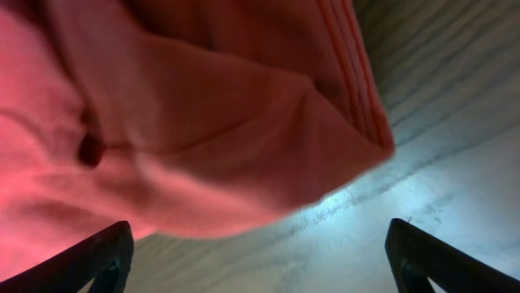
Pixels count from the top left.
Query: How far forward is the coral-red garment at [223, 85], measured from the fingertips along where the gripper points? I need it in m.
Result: 0.024m
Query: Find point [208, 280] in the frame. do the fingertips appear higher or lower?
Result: higher
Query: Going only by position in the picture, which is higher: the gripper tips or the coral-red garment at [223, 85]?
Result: the coral-red garment at [223, 85]
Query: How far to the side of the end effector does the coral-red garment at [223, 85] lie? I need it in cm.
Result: 1.2cm to the left
